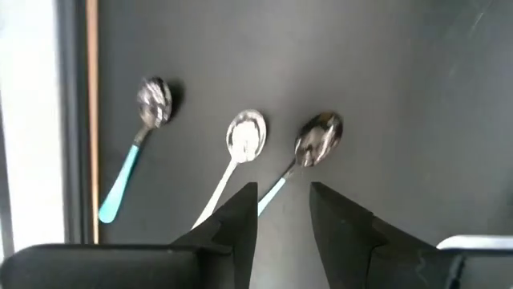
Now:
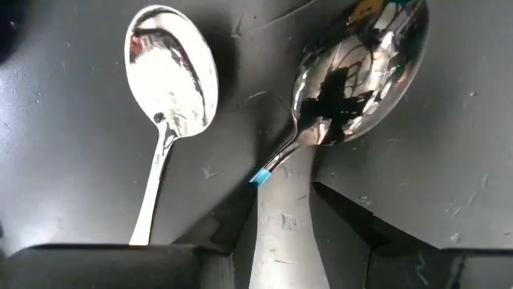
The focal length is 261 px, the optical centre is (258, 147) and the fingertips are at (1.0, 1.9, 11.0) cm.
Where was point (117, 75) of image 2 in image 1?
[217, 135]
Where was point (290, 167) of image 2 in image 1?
[292, 179]
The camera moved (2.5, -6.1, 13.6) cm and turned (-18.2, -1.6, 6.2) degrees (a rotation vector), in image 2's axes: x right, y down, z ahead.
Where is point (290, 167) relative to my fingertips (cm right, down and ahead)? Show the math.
In image 1: (292, 179)
Lens distortion: small
Corrected for the turn = (292, 179) rotated by (18.2, 1.6, -6.2) degrees = (299, 91)
Parallax in y = 91 - 167 = -76 px
Pixels from centre = 91 - 147 = -56 px
Depth = (focal length * move down - pixels from centre * move ahead) / parallax = (261 * (-6.1) - (-56) * 13.6) / (-76) = (-1592.1 - (-761.6)) / (-76) = -830.5 / (-76) = 10.9 cm
Right of the camera = (x - centre x) * depth / focal length = (290 - 258) * 10.9 / 261 = 1.3 cm
Down from the camera = (y - centre y) * depth / focal length = (167 - 147) * 10.9 / 261 = 0.8 cm
Offset = (right, down, depth) - fingertips = (1.3, 0.8, 10.9) - (1.0, 1.9, 11.0) = (0.3, -1.1, -0.1) cm
Between the fingers? maybe
